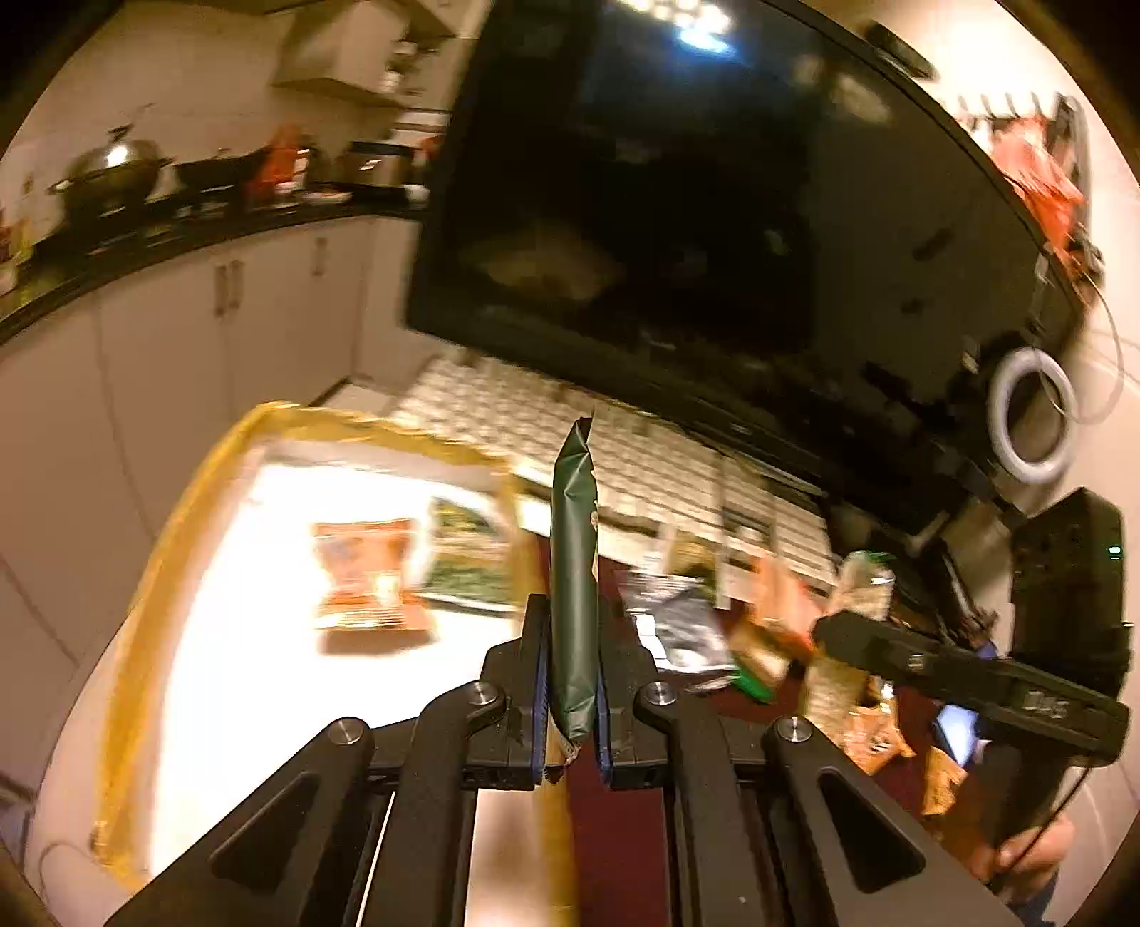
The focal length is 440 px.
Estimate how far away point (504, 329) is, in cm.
38.9
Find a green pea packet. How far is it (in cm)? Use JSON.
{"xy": [469, 560], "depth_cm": 24.7}
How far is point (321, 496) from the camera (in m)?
0.259
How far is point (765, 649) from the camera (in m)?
0.272
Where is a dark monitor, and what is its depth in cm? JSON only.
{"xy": [712, 213], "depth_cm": 29.4}
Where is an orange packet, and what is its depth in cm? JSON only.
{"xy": [367, 574], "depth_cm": 20.5}
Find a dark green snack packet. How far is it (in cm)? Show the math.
Pixel: (573, 570)
Edges: (550, 591), (598, 592)
Size in pixels = sqrt((598 - 550)^2 + (592 - 591)^2) = 48 px
Physical size ≈ 1.0 cm
Depth = focal length * physical size / size in pixels = 440 * 1.0 / 48 = 9.2 cm
